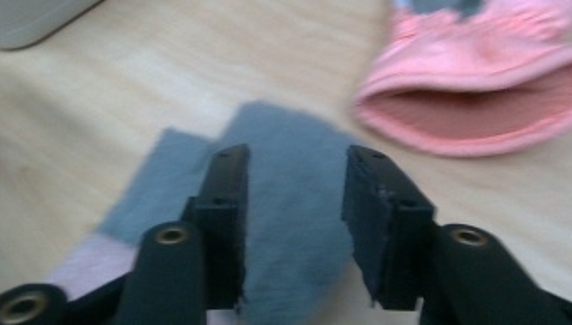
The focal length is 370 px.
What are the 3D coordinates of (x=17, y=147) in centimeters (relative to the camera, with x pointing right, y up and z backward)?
(-15.5, 0.8, -20.2)

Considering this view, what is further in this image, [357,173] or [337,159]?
[337,159]

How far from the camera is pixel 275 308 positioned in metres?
0.149

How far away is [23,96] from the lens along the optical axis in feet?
0.733

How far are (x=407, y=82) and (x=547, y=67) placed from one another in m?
0.054

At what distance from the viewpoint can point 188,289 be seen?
5.9cm

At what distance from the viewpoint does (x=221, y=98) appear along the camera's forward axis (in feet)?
0.725

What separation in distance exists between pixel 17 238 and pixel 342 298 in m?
0.158

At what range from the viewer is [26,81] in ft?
0.757

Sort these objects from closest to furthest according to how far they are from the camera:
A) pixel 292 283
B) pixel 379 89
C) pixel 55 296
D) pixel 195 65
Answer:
pixel 55 296
pixel 292 283
pixel 379 89
pixel 195 65

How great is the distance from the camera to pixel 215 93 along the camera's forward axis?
0.223 metres

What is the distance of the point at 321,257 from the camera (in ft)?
0.526

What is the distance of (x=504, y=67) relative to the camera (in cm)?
16.2

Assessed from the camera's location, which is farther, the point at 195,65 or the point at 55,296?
the point at 195,65

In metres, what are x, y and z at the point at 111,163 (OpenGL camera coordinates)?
(-0.095, 0.000, -0.196)

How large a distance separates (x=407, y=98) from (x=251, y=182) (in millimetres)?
86

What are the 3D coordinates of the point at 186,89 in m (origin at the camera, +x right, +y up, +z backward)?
(-0.061, 0.045, -0.225)

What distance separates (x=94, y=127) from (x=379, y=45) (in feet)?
0.605

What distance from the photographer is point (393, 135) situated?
194 millimetres

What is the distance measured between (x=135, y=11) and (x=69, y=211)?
0.537ft

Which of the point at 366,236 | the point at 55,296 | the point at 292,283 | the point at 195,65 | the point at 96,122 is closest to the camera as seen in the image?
the point at 55,296

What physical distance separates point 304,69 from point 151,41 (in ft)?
0.358

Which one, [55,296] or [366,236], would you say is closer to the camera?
[55,296]
